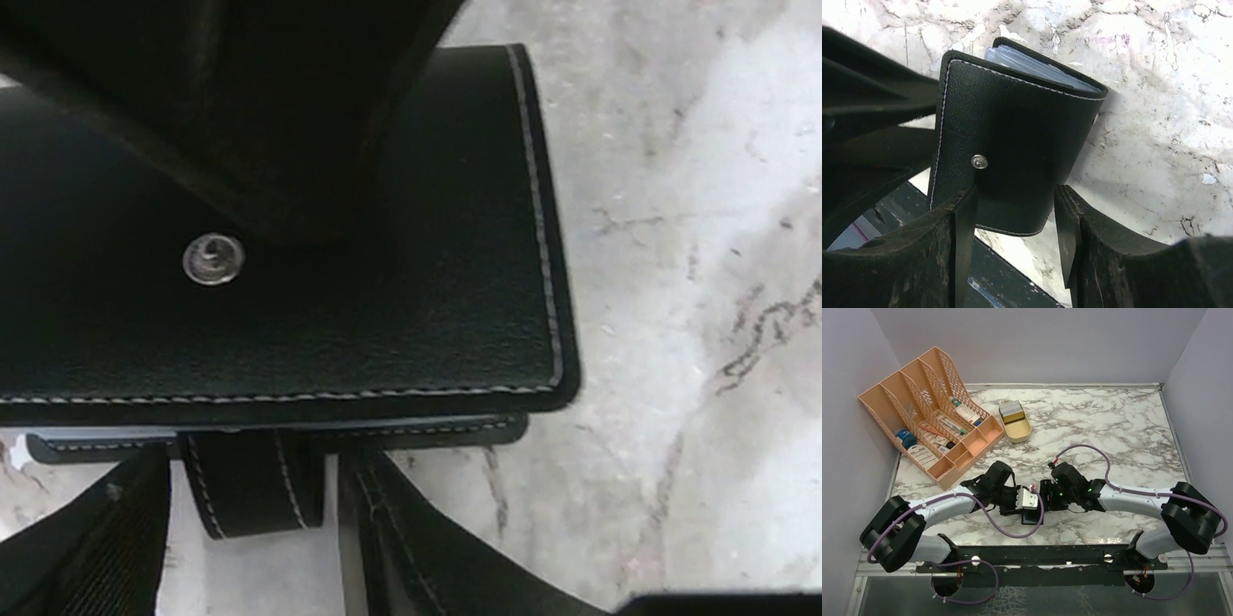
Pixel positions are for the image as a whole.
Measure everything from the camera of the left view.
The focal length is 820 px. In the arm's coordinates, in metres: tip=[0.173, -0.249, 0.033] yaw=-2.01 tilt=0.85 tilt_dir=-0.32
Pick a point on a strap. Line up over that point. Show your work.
Strap: pixel (252, 484)
Spot straight below the gripper: (252, 462)
Offset right in the picture ≈ -0.001 m
Offset up in the picture ≈ -0.004 m
Picture right, in the arm's axes = (cos(yaw), sin(yaw)) = (cos(-2.01), sin(-2.01)) = (-0.425, -0.905)
Picture up, in the arm's axes = (-sin(yaw), cos(yaw)) = (0.905, -0.425)
Move = offset right × picture right + offset up × picture up = -0.001 × (-0.425, -0.905) + (-0.004) × (0.905, -0.425) = (-0.003, 0.003) m
Target = tip + move = (0.173, -0.249) + (-0.003, 0.003) = (0.170, -0.246) m
Distance to move = √((-0.003)² + 0.003²) = 0.004 m
Lined up already (within 0.02 m)? 0.004 < 0.02, so yes
